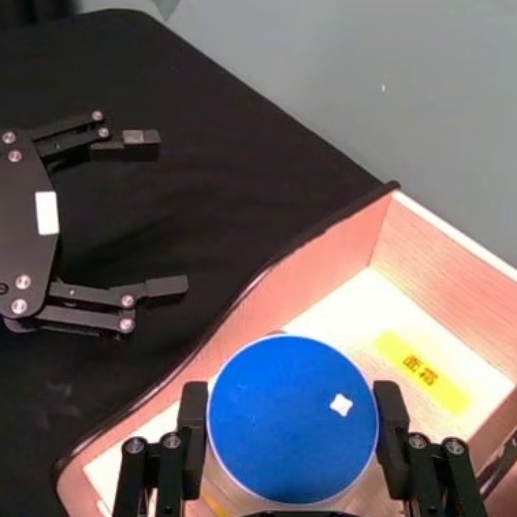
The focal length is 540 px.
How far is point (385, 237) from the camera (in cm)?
27.6
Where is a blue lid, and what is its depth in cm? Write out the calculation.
Pixel: (289, 438)
Opposite edges: (208, 419), (376, 419)
Size in pixels = 376 − 208 = 168 px
Actual size ≈ 4.8 cm
Distance from the camera = focal length × actual size / size in pixels = 540 × 4.8 / 168 = 15.4 cm
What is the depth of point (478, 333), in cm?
25.3
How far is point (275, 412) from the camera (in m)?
0.153
